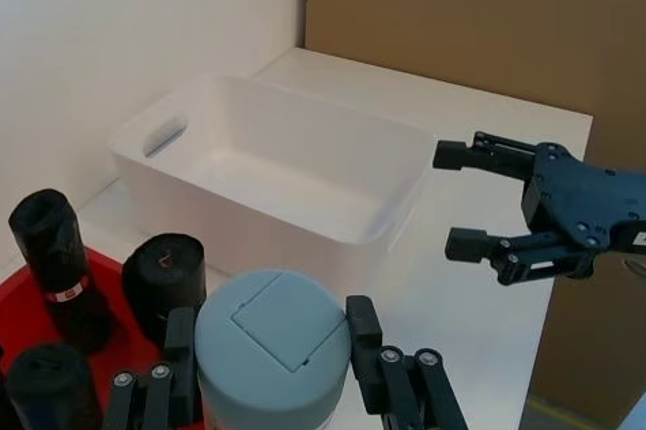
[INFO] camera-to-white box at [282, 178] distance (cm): 66.5
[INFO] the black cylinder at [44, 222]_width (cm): 3.6
